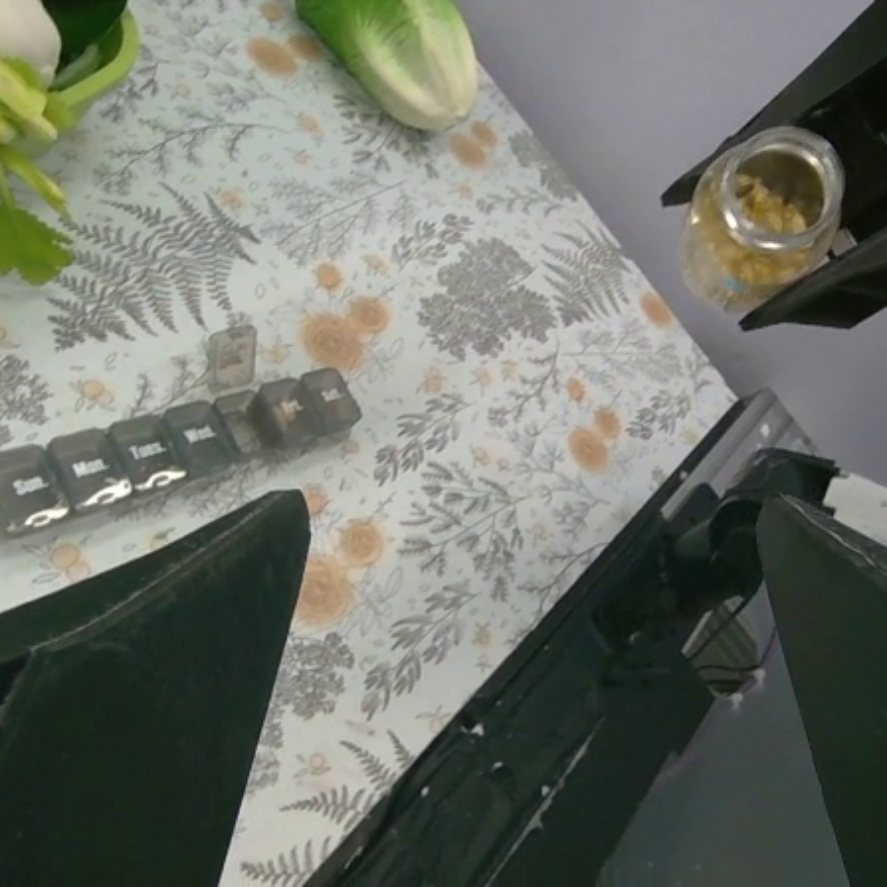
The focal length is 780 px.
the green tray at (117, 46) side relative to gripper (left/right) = left
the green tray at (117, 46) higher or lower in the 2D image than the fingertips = higher
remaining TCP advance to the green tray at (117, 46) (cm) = 35.7
